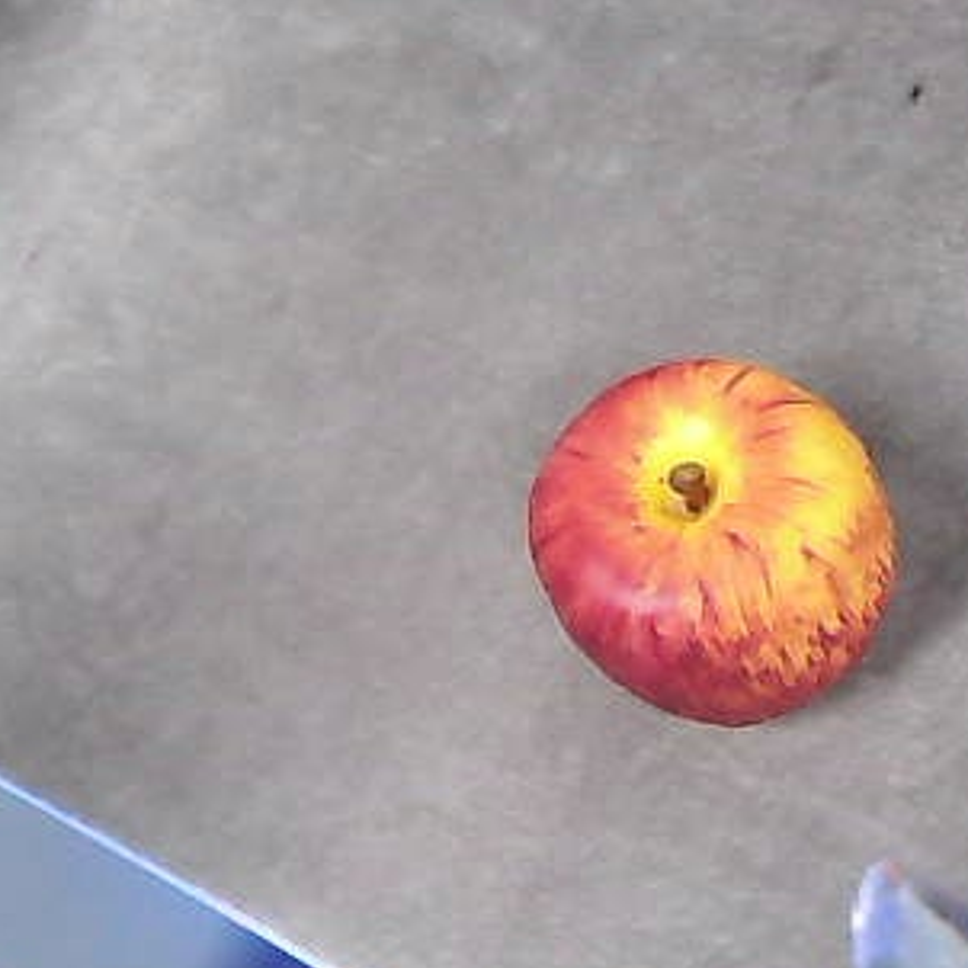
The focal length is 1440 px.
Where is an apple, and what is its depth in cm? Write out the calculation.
Pixel: (709, 511)
Edges: (585, 407), (848, 670)
Apparent size = sqrt((848 - 585)^2 + (670 - 407)^2) = 372 px
True size: about 7.4 cm
Depth = focal length * true size / apparent size = 1440 * 7.4 / 372 = 28.6 cm
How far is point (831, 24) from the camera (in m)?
0.373
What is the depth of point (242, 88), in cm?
44.8
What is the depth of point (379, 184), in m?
0.414
